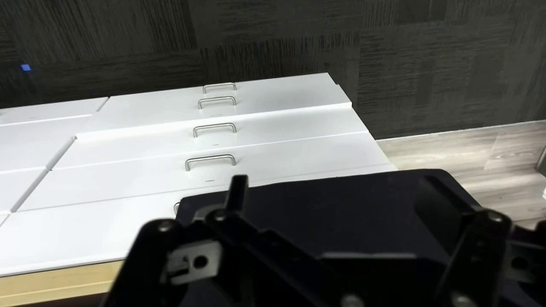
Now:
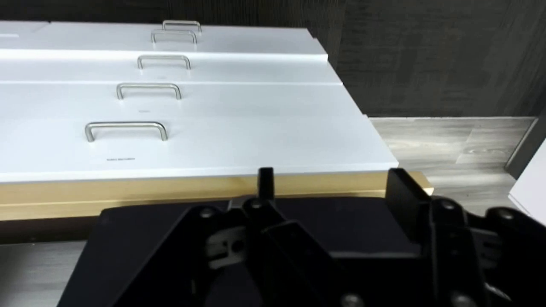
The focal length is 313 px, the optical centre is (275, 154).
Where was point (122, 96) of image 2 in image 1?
[190, 169]
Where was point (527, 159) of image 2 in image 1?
out of view
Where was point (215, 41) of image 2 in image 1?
[251, 100]
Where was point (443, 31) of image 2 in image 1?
[455, 54]
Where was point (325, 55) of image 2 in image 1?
[349, 102]
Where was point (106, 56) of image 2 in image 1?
[165, 129]
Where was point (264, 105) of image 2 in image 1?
[305, 164]
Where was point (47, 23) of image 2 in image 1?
[107, 98]
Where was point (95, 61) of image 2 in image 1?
[158, 134]
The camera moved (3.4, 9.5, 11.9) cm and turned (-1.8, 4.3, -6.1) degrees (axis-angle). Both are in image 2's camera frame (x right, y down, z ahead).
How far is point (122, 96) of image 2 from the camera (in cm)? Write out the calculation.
Match in image 1: (190, 169)
Lens distortion: small
Corrected for the turn = (190, 169) rotated by (1.8, -4.3, 6.1) degrees = (164, 149)
Parallax in y = 149 - 96 = 53 px
Pixels from centre = 149 - 154 = -5 px
Depth = (focal length · move down - pixels from centre · move ahead) / parallax = (313 · 9.5 - (-5) · 11.9) / 53 = (2973.5 - (-59.5)) / 53 = 3033 / 53 = 57.2 cm
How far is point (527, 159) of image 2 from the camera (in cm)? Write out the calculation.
Match in image 1: out of view, so can't triangulate
Estimated depth ≈ 154.6 cm
